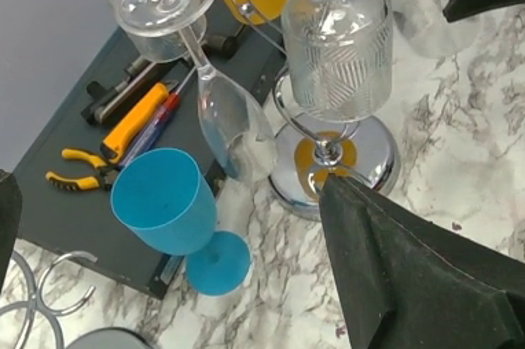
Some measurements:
**I'd like the distance from the camera to the blue cup at pixel (162, 197). Reply in plain English.**
About 52 cm.

**How far to the side of the end effector does the blue cup at pixel (162, 197) lie? Reply in plain English.**
From here, 2 cm to the left.

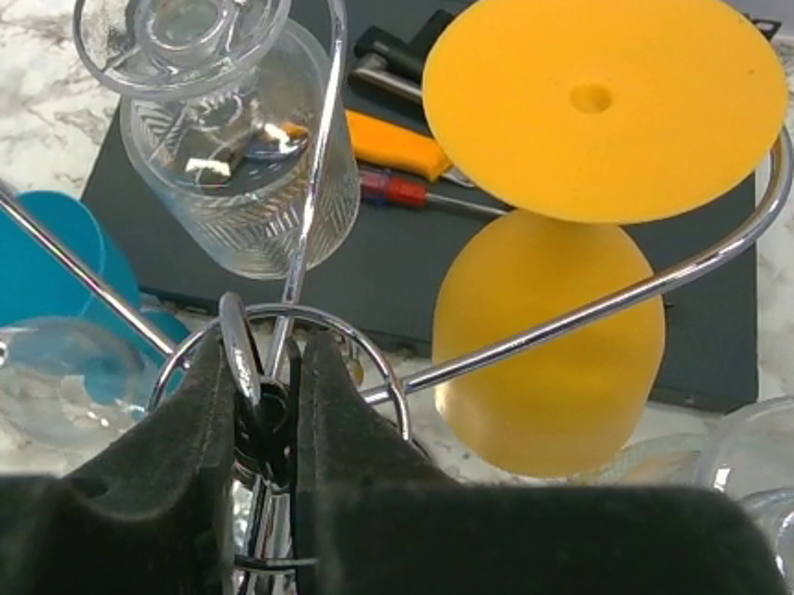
**I'd like the distance from the camera to the screwdriver at pixel (381, 185). Reply in plain English.**
About 47 cm.

**How far to the side of the end effector does the screwdriver at pixel (381, 185) lie? Reply in plain English.**
From here, 5 cm to the right.

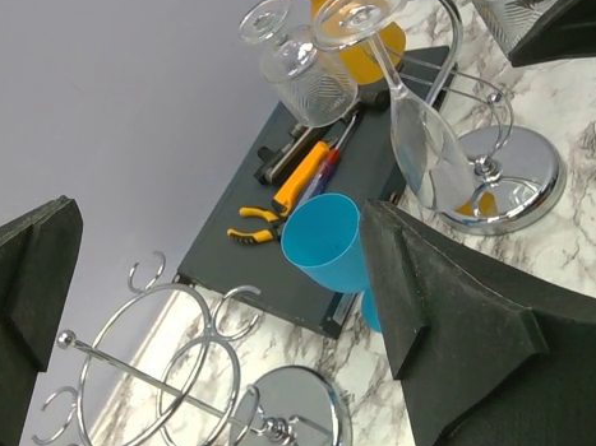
**I'd like the distance from the camera to the blue cup at pixel (320, 233). Reply in plain English.**
About 52 cm.

**How far to the side of the end effector does the blue cup at pixel (320, 233) lie? Reply in plain English.**
From here, 9 cm to the right.

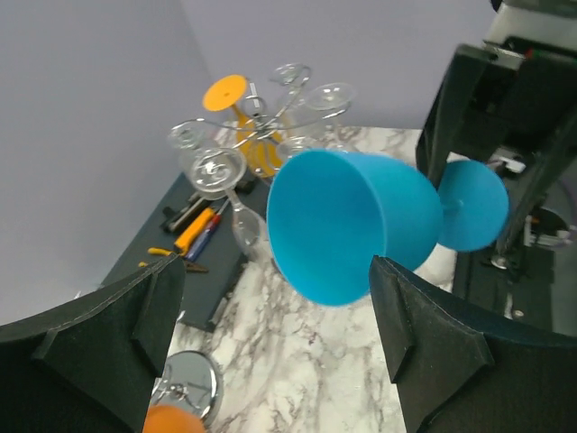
**I'd like the distance from the camera to the blue cup at pixel (343, 207). Reply in plain English.**
About 23 cm.

**How far to the side of the end effector does the blue cup at pixel (343, 207) lie? Reply in plain English.**
From here, 4 cm to the right.

